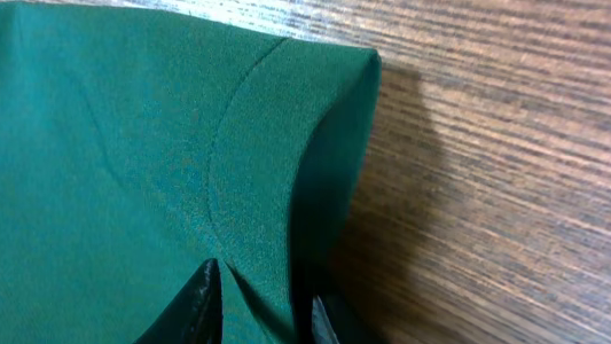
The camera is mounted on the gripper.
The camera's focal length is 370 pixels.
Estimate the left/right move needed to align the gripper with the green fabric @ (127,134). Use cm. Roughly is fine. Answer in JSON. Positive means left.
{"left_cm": 5}
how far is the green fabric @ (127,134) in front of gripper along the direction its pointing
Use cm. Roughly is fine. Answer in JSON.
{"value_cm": 4}
